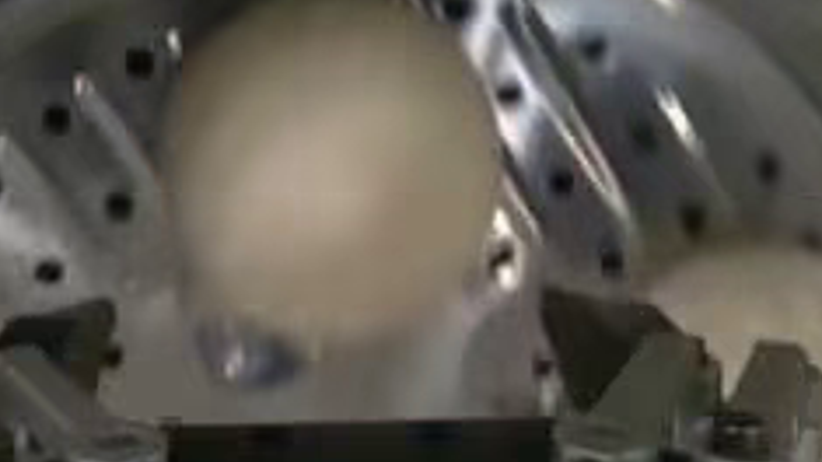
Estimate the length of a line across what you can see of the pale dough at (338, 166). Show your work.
Physical size ≈ 6.8 cm
Edge pixels: (166, 166), (494, 166)
Size in the image = 494 - 166 = 328 px
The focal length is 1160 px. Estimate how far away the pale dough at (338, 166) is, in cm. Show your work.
Depth = focal length · physical size / size in the image = 1160 · 6.8 / 328 = 24.0 cm
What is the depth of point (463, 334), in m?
0.279
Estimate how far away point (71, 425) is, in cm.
15.4
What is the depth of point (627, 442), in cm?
14.9
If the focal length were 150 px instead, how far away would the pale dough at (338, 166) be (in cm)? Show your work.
Depth = focal length · physical size / size in the image = 150 · 6.8 / 328 = 3.1 cm
